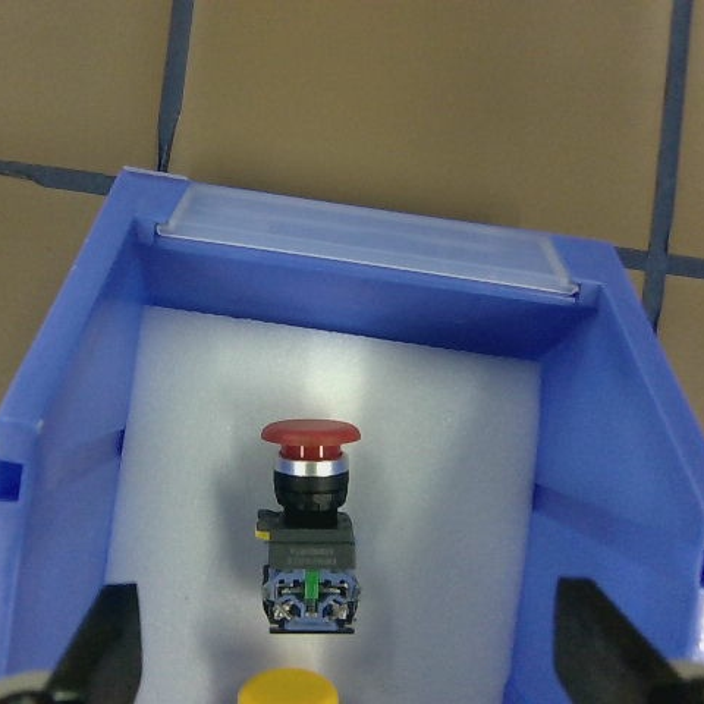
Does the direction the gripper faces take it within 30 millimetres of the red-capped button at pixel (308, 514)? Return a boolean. True
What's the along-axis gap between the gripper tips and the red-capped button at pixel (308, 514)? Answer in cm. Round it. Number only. 9
